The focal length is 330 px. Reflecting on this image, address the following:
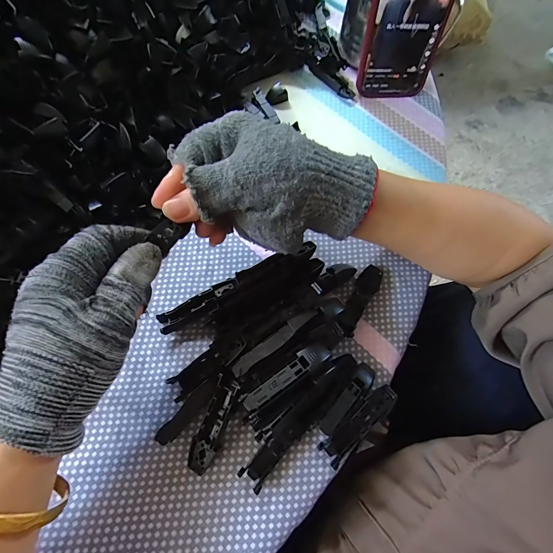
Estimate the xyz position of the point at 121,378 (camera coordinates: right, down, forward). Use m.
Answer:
(-0.117, 0.077, 0.250)

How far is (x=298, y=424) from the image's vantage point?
0.749ft

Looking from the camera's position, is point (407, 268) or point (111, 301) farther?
point (407, 268)

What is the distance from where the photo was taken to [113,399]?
0.243 meters

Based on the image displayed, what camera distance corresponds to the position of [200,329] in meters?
0.267

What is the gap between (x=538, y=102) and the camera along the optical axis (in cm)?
154.3

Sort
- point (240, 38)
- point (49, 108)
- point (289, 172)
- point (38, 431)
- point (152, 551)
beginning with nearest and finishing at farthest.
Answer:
point (38, 431)
point (289, 172)
point (152, 551)
point (49, 108)
point (240, 38)

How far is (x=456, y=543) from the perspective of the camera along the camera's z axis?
208 millimetres

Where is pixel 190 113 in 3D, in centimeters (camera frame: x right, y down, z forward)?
(-8.0, -15.2, 30.8)

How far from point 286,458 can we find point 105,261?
0.588 feet

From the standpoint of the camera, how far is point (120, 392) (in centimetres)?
24.6

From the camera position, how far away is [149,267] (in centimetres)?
18.7

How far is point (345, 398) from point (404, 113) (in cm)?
31.2

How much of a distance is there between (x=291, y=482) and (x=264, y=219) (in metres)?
0.181

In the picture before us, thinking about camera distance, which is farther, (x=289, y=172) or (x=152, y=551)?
(x=152, y=551)

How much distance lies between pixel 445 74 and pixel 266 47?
5.583 feet

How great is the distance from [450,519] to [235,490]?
0.469 feet

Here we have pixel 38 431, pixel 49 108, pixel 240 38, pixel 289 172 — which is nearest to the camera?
pixel 38 431

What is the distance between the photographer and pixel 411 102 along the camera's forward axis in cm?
37.6

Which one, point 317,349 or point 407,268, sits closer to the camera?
point 317,349

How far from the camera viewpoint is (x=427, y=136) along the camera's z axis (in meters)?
0.356

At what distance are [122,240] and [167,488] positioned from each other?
0.170 meters

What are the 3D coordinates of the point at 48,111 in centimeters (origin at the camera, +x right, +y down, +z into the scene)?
(-17.2, -12.4, 24.9)
